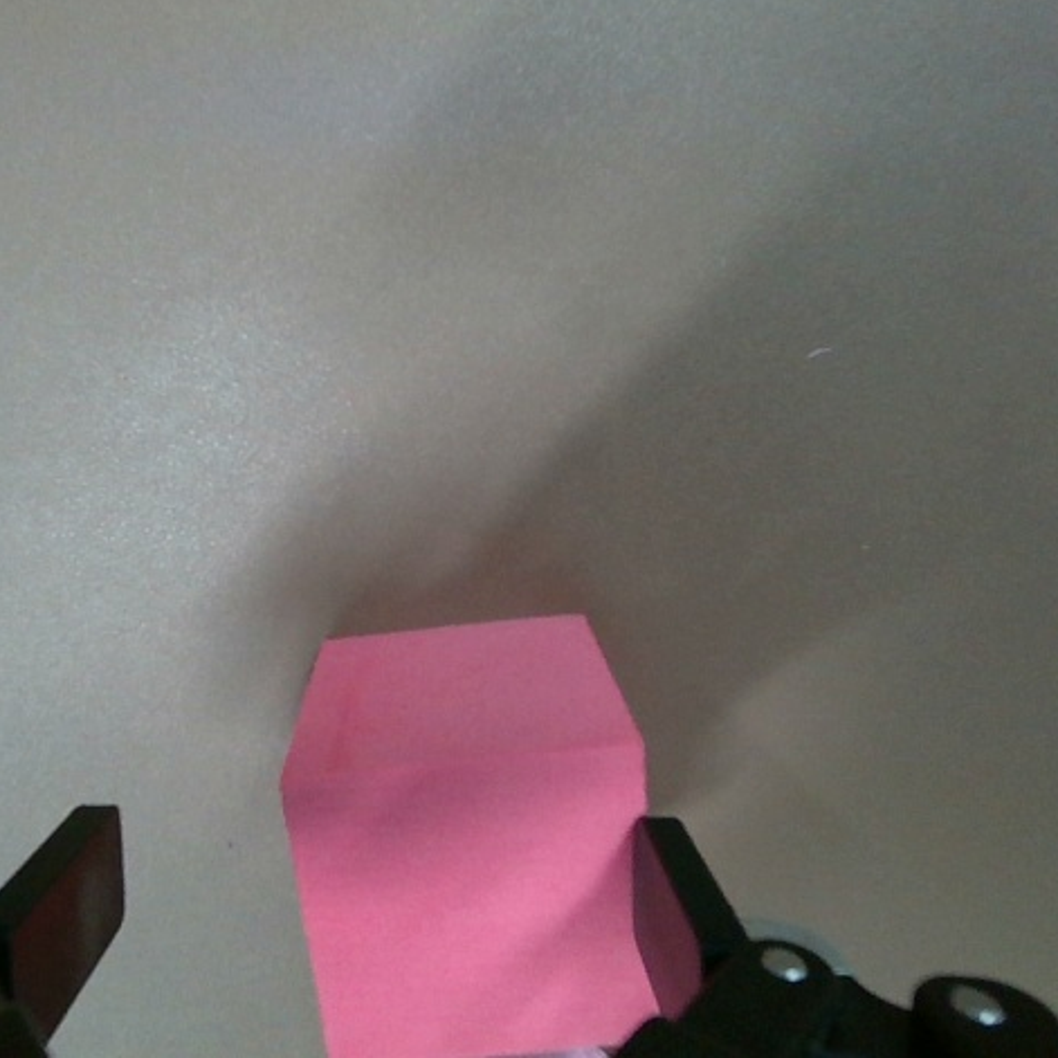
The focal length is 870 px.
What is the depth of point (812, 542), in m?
0.19
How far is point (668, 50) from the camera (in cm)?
16.7
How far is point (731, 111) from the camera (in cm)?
16.9
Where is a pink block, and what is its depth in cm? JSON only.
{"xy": [463, 778], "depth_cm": 14.0}
